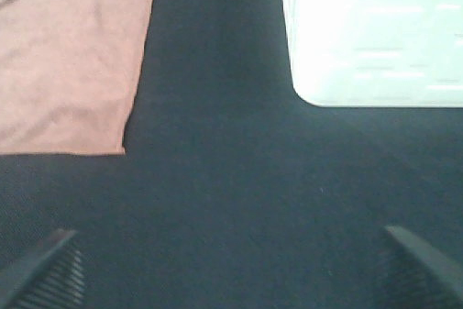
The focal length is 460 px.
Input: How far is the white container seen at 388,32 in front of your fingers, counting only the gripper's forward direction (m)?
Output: 0.256 metres
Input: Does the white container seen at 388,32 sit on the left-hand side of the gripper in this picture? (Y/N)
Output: N
